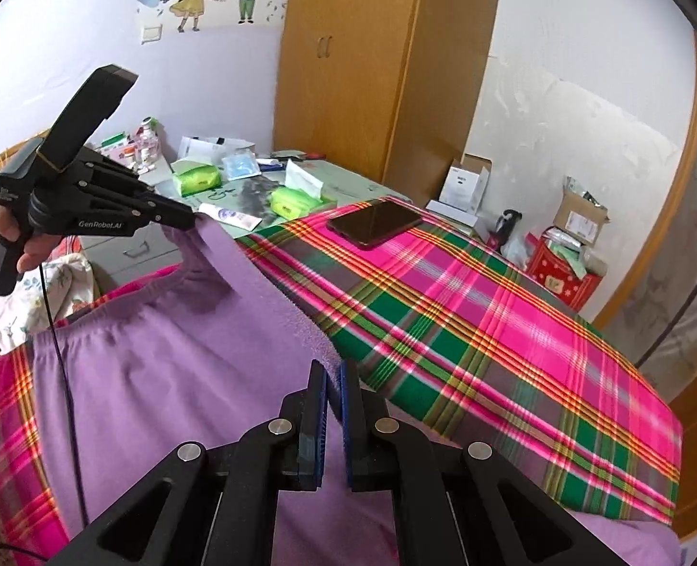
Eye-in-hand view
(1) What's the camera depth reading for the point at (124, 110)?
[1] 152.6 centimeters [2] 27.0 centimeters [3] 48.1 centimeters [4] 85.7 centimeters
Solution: [4]
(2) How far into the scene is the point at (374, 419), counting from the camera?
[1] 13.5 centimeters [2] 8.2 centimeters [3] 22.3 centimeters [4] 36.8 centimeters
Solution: [2]
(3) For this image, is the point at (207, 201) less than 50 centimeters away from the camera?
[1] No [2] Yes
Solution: [1]
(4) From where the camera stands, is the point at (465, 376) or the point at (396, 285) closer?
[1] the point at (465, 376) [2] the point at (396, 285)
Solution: [1]
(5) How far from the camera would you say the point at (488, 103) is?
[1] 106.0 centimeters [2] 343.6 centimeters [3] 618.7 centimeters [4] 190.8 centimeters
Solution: [1]
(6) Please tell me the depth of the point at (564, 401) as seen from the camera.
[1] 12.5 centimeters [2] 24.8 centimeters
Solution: [2]
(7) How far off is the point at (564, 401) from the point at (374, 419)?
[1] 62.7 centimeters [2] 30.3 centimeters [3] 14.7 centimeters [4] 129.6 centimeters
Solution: [2]
